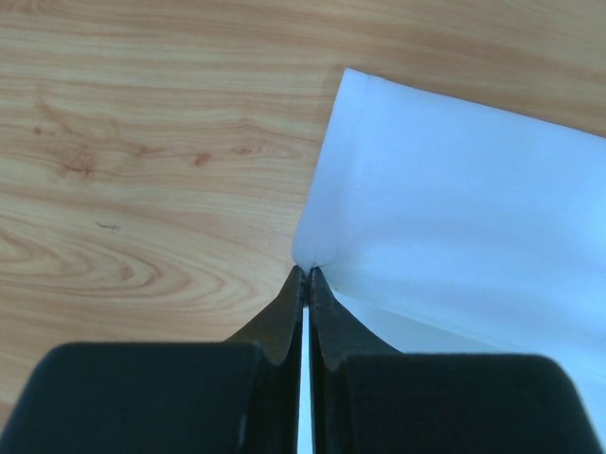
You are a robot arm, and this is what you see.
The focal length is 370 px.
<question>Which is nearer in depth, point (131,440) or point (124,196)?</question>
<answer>Point (131,440)</answer>
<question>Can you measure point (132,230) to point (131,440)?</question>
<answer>About 186 millimetres</answer>
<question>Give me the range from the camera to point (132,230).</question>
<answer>About 196 millimetres</answer>
